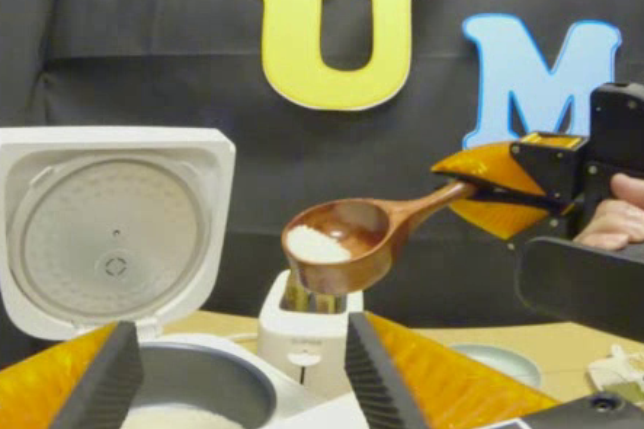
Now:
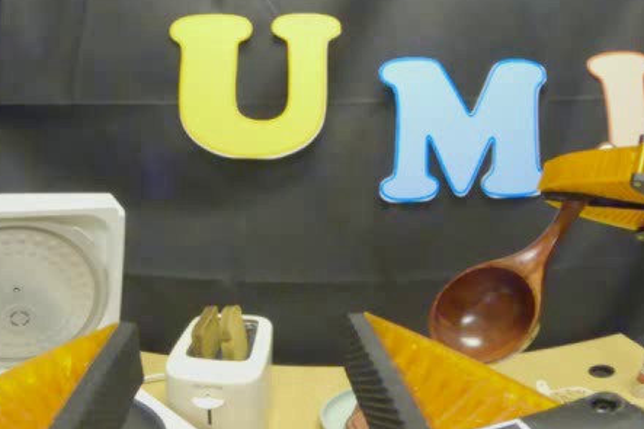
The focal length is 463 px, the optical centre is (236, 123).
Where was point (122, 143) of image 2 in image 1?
[201, 94]
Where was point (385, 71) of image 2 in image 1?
[469, 27]
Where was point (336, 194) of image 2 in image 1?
[421, 147]
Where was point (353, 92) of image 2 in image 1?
[437, 46]
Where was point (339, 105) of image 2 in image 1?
[423, 58]
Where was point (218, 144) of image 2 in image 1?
[302, 95]
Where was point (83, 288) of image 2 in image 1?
[185, 232]
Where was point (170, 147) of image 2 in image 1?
[252, 98]
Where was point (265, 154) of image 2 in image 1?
[349, 106]
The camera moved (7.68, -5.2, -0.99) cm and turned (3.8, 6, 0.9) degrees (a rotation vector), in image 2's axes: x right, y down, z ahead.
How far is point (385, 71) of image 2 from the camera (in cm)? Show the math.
Same point in image 1: (469, 27)
Lens distortion: too large to triangulate
Estimated depth ≈ 94.0 cm
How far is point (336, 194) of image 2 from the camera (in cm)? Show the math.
Same point in image 1: (421, 147)
Lens distortion: too large to triangulate
Estimated depth ≈ 95.0 cm
